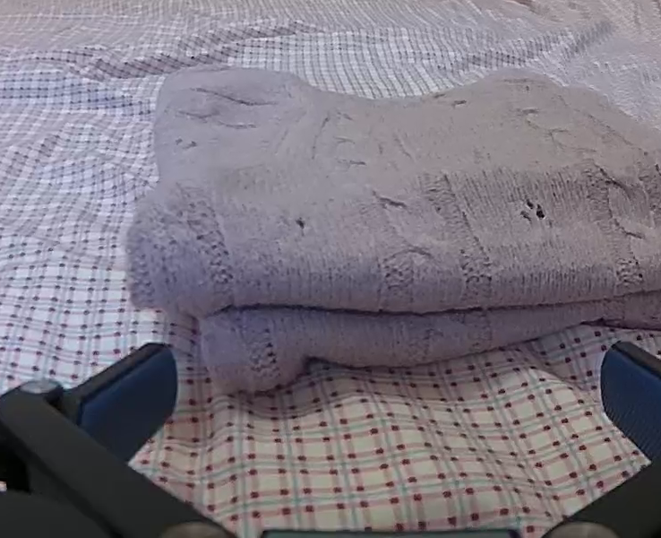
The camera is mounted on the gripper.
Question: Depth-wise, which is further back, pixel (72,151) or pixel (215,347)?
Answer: The farther one is pixel (72,151).

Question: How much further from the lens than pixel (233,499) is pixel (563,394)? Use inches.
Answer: Around 1.4 inches, I think.

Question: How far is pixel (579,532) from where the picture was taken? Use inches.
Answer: 2.6 inches or so.

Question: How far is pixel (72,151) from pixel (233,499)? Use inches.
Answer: 10.3 inches

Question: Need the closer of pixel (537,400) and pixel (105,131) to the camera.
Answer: Should be pixel (537,400).

